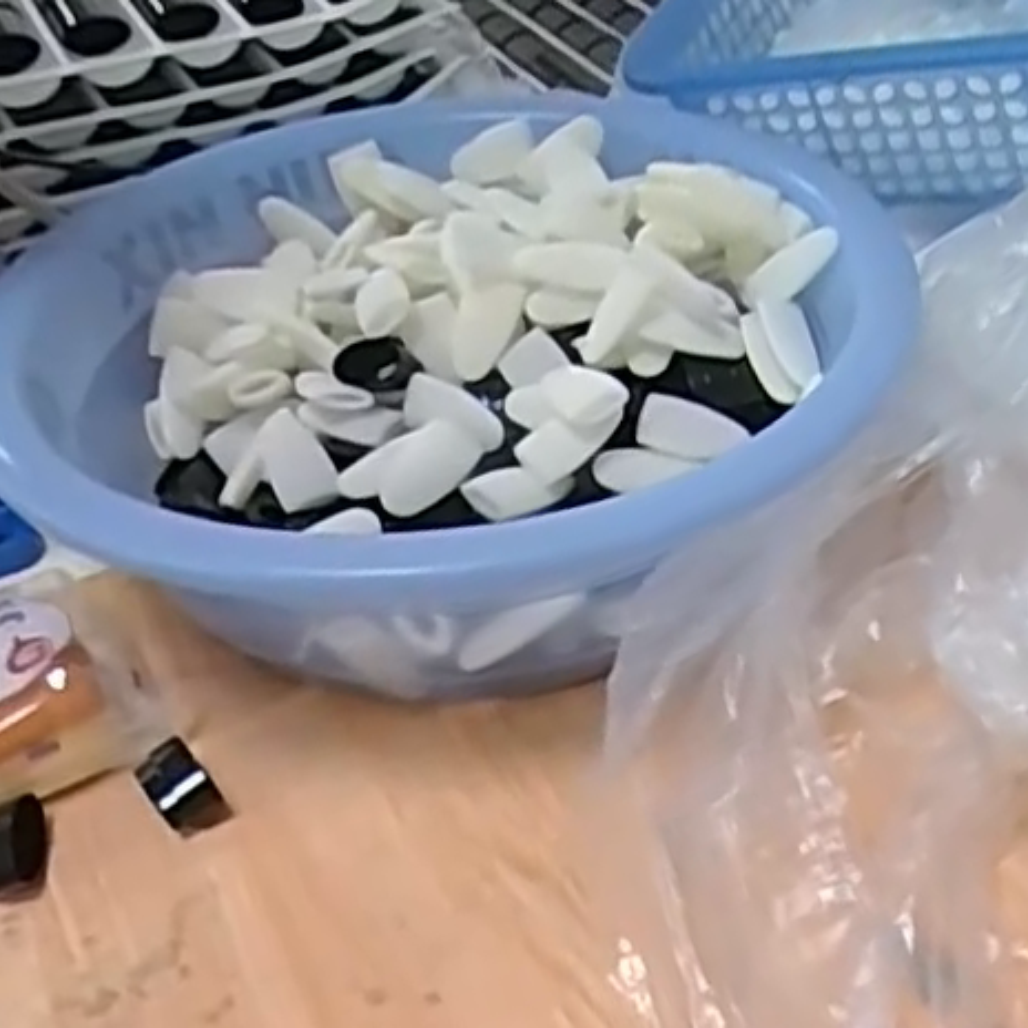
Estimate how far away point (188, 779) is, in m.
0.431
